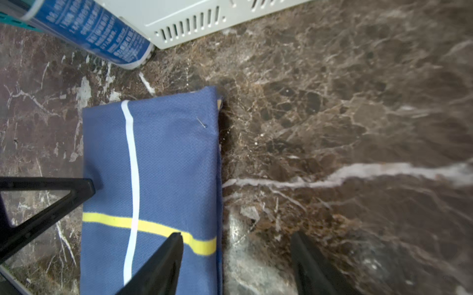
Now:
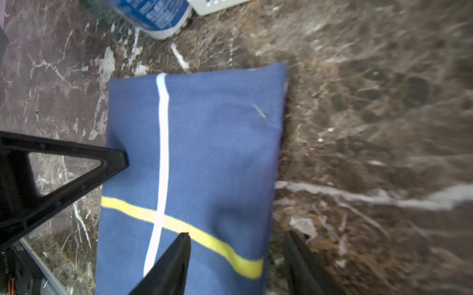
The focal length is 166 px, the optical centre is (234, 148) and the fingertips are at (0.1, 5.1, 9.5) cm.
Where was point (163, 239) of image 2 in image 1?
[139, 240]
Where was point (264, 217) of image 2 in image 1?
[212, 204]
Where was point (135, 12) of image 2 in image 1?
[104, 51]
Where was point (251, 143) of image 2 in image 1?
[197, 148]
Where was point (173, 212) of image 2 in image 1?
[146, 215]
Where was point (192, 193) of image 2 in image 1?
[159, 197]
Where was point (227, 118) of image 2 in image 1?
[179, 131]
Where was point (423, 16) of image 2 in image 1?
[312, 50]
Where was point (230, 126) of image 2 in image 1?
[181, 137]
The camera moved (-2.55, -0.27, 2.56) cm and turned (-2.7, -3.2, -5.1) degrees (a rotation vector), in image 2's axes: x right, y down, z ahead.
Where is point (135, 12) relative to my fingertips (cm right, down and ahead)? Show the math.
Same point in image 1: (104, 51)
Lens distortion: small, but non-square pixels can throw off triangulation
Depth by eye ≈ 11.8 cm
Right of the camera ≈ -7.0 cm
Down from the camera ≈ -9.0 cm
From the fingertips = (right, down, depth) − fingertips = (-7.0, -9.0, 11.8) − (0.1, 5.1, 9.5) = (-7.1, -14.1, 2.3) cm
If I closed now, would that point be between the fingertips? no
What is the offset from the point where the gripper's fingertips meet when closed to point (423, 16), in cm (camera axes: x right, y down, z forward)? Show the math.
Same point in image 1: (312, 50)
Lens distortion: small
Without the rotation = (312, 50) rotated by (2.7, 3.2, 5.1) degrees = (336, 44)
Shift in x = 336 − 423 = -87 px
Pixels from centre = 336 − 234 = 102 px
Depth = (focal length × move right − pixels from centre × move ahead) ÷ shift = (166 × (-2.55) − 102 × 2.56) ÷ (-87) = (-423.3 − 261.12) ÷ (-87) = -684.42 ÷ (-87) = 7.9 cm
Right of the camera ≈ 9.0 cm
Down from the camera ≈ -5.9 cm
From the fingertips = (right, down, depth) − fingertips = (9.0, -5.9, 7.9) − (0.1, 5.1, 9.5) = (8.9, -11.0, -1.6) cm
If I closed now, would that point be between the fingertips? no
